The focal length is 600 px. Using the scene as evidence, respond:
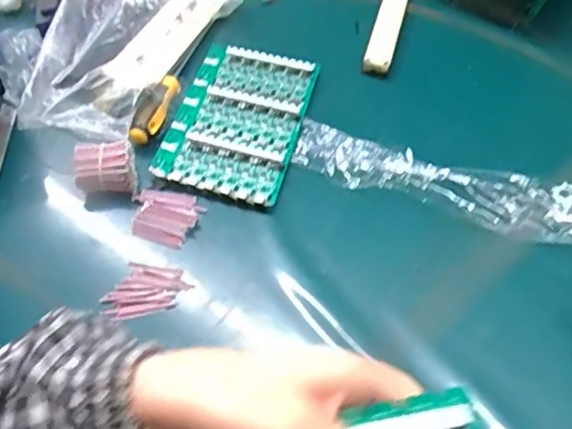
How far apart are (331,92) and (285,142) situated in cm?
8.2

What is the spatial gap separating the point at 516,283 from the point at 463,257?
0.043 metres

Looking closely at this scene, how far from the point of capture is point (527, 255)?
20.59 inches

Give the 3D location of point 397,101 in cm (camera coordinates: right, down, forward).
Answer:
(10.9, -11.5, 61.4)

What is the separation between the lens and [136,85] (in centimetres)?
60.2

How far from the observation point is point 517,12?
667 mm

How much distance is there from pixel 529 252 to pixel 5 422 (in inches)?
16.47

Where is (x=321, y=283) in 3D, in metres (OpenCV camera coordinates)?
(0.027, 0.056, 0.516)

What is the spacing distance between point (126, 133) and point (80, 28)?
0.155m

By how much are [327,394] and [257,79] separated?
1.325 ft

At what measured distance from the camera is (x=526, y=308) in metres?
0.506

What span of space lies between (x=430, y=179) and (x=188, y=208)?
219mm

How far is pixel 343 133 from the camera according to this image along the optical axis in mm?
587

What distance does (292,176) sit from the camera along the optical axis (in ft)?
1.823

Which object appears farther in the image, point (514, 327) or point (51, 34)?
point (51, 34)

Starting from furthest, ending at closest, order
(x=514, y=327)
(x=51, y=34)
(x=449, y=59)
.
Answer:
(x=449, y=59), (x=51, y=34), (x=514, y=327)

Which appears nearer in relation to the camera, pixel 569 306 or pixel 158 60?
pixel 569 306

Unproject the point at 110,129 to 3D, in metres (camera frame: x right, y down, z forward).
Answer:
(-0.166, -0.080, 0.543)

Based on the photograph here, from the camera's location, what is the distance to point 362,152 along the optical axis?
57.5 cm

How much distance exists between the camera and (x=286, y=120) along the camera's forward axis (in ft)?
1.916

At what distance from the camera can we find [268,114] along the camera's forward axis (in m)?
0.583

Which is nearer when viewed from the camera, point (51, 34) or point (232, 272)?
point (232, 272)

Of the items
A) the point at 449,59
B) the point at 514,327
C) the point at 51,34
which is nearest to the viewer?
the point at 514,327
